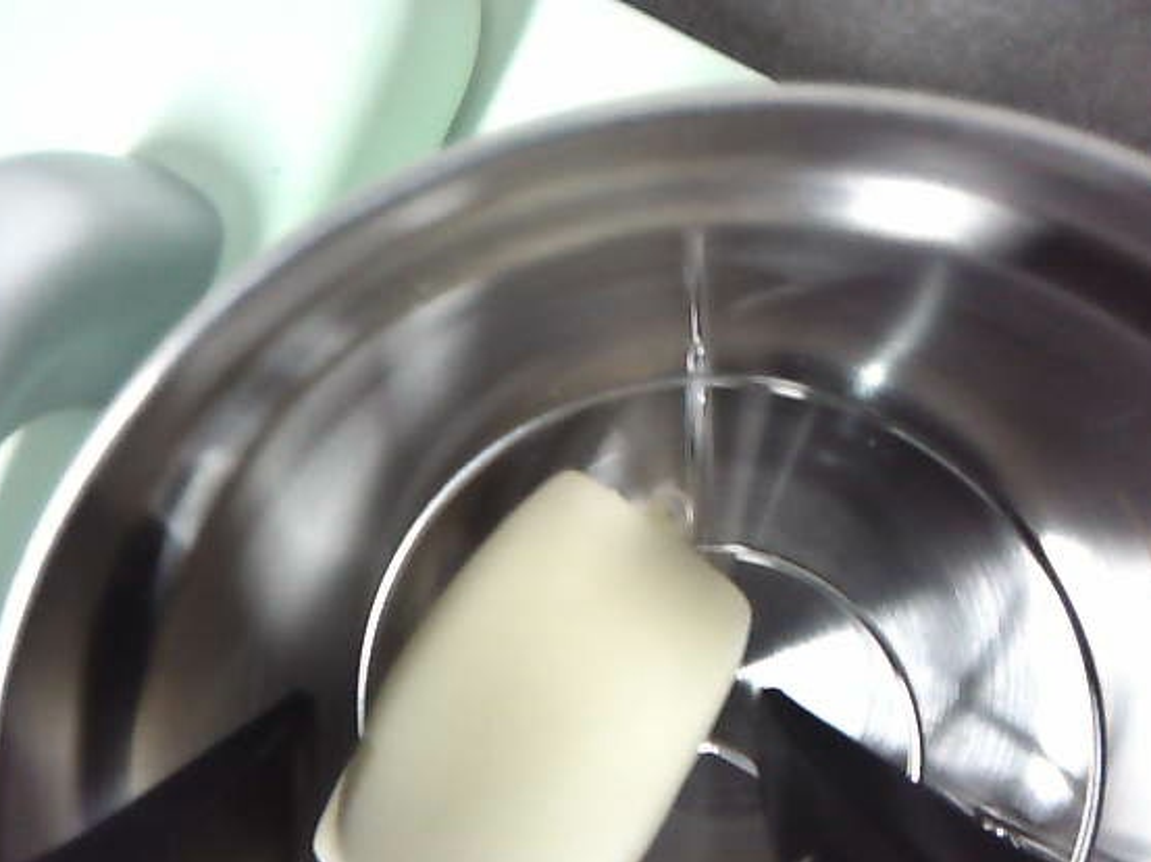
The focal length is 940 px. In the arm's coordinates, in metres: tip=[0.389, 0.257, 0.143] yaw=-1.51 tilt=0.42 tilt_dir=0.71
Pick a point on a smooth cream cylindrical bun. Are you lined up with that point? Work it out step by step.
Smooth cream cylindrical bun: at (535, 810)
Where the gripper would land: (538, 722)
Offset right in the image ~ 0.004 m
Offset up in the image ~ -0.004 m
Image right, in the arm's axes = (cos(yaw), sin(yaw)) = (cos(-1.51), sin(-1.51)) = (0.061, -0.998)
Image up, in the arm's axes = (-sin(yaw), cos(yaw)) = (0.998, 0.061)
Move = offset right * image right + offset up * image up = 0.004 * (0.061, -0.998) + (-0.004) * (0.998, 0.061) = (-0.004, -0.004) m
Target = tip + move = (0.389, 0.257) + (-0.004, -0.004) = (0.385, 0.253) m
Distance to move = sqrt((-0.004)**2 + (-0.004)**2) = 0.006 m
Lined up (within 0.02 m)? 0.006 < 0.02, so yes
